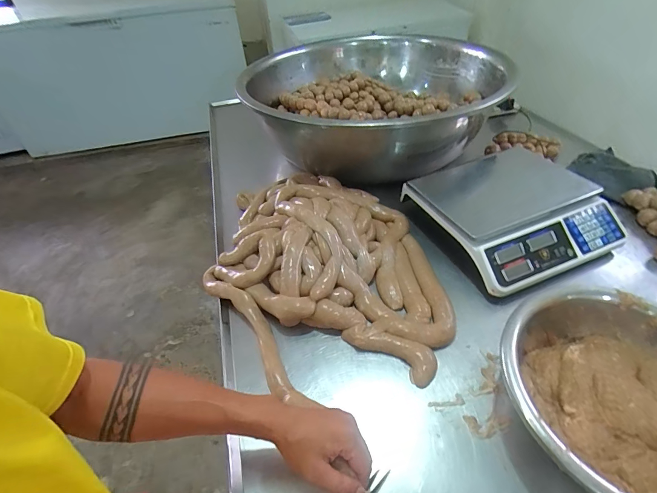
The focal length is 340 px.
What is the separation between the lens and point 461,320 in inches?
24.08

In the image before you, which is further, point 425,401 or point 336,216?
point 336,216

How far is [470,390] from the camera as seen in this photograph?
1.713 ft

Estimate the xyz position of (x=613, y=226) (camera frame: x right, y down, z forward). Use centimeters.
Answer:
(56.4, -4.0, 67.5)

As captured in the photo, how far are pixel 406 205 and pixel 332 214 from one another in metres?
0.247

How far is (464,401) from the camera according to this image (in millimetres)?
512

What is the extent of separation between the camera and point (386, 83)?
1201mm

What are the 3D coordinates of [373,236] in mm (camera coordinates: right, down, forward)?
(100, -22, 757)

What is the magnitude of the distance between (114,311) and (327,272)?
4.645ft

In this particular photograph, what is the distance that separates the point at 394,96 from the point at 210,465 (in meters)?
1.413

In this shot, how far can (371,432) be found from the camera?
0.494 meters

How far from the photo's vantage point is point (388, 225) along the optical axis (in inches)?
30.57

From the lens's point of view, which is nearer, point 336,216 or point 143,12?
point 336,216

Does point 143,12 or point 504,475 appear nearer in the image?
point 504,475

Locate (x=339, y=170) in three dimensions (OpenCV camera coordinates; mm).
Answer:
(30, -201, 903)

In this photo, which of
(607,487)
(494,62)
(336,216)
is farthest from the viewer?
(494,62)

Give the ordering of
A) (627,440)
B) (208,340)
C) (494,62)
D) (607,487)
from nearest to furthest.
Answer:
(607,487) < (627,440) < (494,62) < (208,340)

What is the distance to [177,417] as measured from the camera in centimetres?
37.5

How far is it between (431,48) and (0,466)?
4.241 feet

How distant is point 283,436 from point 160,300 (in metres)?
1.548

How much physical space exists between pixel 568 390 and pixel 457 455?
174mm

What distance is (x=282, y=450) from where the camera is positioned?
37.9 cm

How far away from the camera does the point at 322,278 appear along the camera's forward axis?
62.5 cm
